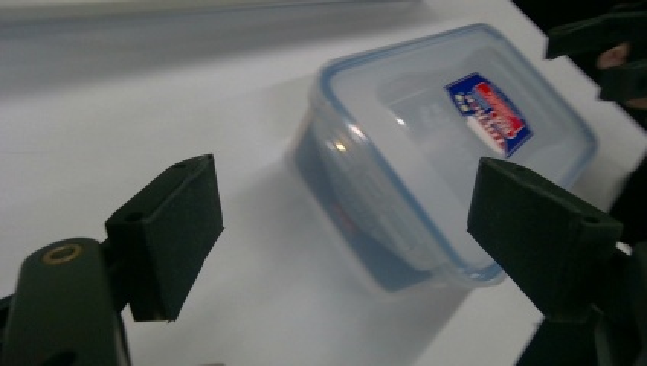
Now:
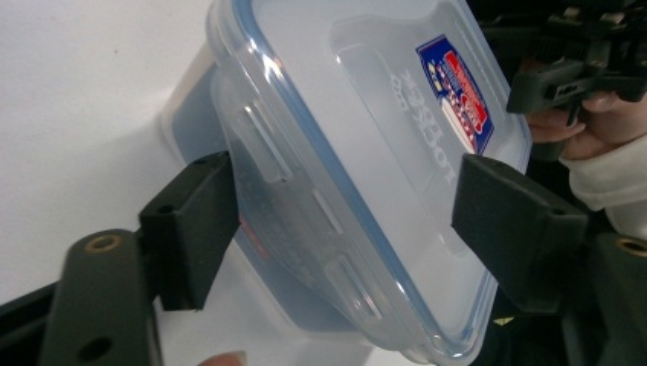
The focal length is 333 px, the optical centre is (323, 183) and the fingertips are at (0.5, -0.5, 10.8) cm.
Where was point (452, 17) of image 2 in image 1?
[489, 57]
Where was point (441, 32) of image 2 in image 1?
[473, 71]
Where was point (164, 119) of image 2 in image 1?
[288, 155]
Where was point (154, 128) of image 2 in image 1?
[283, 162]
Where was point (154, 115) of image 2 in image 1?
[282, 153]
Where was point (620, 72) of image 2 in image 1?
out of view
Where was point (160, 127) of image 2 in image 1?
[286, 161]
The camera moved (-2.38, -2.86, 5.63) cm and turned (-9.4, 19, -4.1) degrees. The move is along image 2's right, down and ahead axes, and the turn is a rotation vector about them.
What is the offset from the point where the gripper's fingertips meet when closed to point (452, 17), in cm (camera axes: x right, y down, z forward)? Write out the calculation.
Same point in image 1: (489, 57)
Lens distortion: small
With the camera's turn undone = (489, 57) rotated by (9.4, -19, 4.1) degrees = (383, 16)
Disparity in x = 383 − 452 = -69 px
Pixels from centre = 383 − 323 = 60 px
Depth = (focal length × move right − pixels from centre × move ahead) / disparity = (333 × (-2.38) − 60 × 5.63) / (-69) = (-792.54 − 337.8) / (-69) = -1130.34 / (-69) = 16.4 cm
Right of the camera = (x − centre x) × depth / focal length = (452 − 323) × 16.4 / 333 = 6.4 cm
Down from the camera = (y − centre y) × depth / focal length = (17 − 183) × 16.4 / 333 = -8.2 cm
From the fingertips = (right, down, depth) − fingertips = (6.4, -8.2, 16.4) − (0.5, -0.5, 10.8) = (5.9, -7.7, 5.6) cm
Would closing now pinch that exact spot? no
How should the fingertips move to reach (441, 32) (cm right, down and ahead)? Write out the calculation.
Same point in image 1: (473, 71)
Lens distortion: small
With the camera's turn undone = (473, 71) rotated by (9.4, -19, 4.1) degrees = (368, 27)
Disparity in x = 368 − 441 = -73 px
Pixels from centre = 368 − 323 = 45 px
Depth = (focal length × move right − pixels from centre × move ahead) / disparity = (333 × (-2.38) − 45 × 5.63) / (-73) = (-792.54 − 253.35) / (-73) = -1045.89 / (-73) = 14.3 cm
Right of the camera = (x − centre x) × depth / focal length = (441 − 323) × 14.3 / 333 = 5.1 cm
Down from the camera = (y − centre y) × depth / focal length = (32 − 183) × 14.3 / 333 = -6.5 cm
From the fingertips = (right, down, depth) − fingertips = (5.1, -6.5, 14.3) − (0.5, -0.5, 10.8) = (4.6, -6.0, 3.5) cm
Would closing now pinch that exact spot? no
